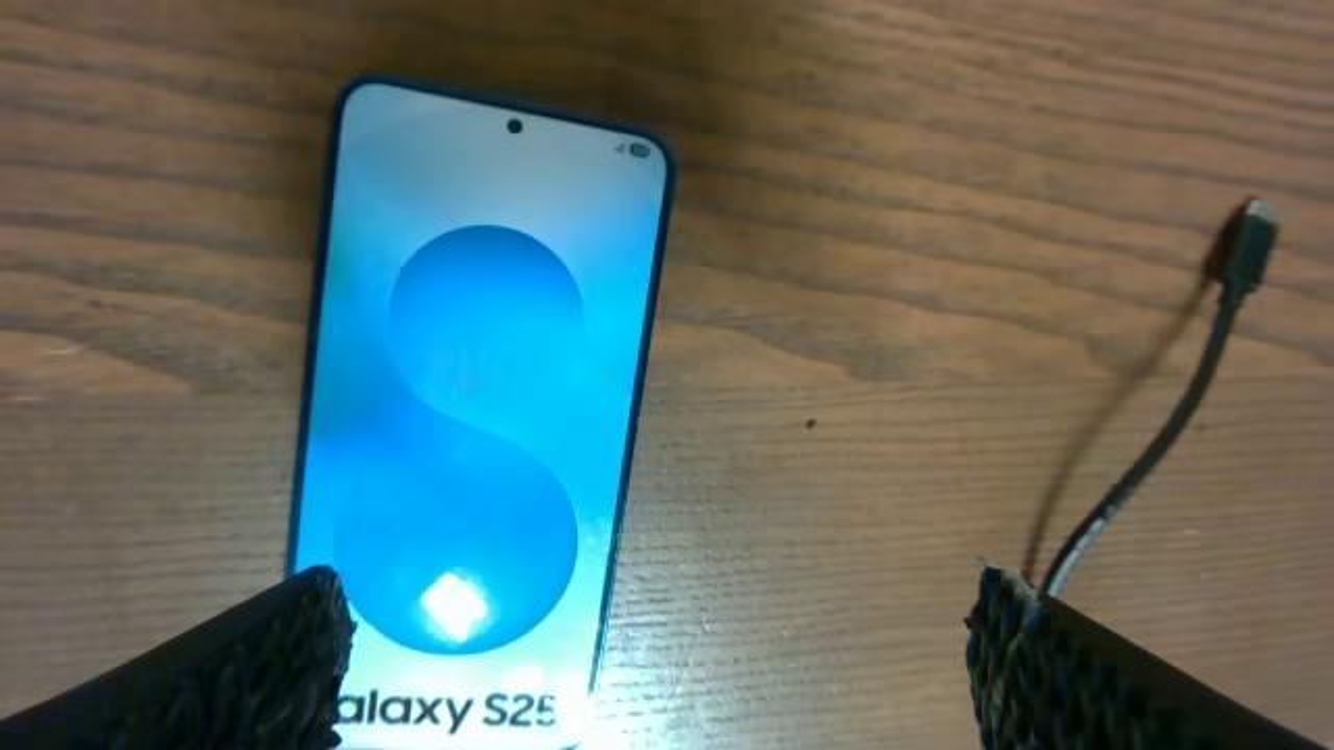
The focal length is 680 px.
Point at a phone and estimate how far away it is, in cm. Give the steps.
Pixel: (497, 201)
Endpoints: (305, 404), (629, 450)
Size in pixels = √((629 - 305)² + (450 - 404)²) = 327 px
Physical size ≈ 7.3 cm
Depth = focal length × physical size / size in pixels = 680 × 7.3 / 327 = 15.2 cm
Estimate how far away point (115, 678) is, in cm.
6.4
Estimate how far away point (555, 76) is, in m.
0.158
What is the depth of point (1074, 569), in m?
0.213
